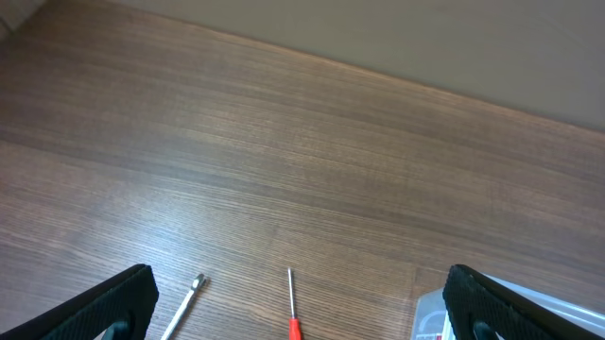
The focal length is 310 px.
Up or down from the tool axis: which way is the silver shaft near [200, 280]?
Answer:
down
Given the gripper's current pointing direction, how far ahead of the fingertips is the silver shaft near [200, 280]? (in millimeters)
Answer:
167
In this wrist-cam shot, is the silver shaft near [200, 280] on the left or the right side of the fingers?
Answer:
left
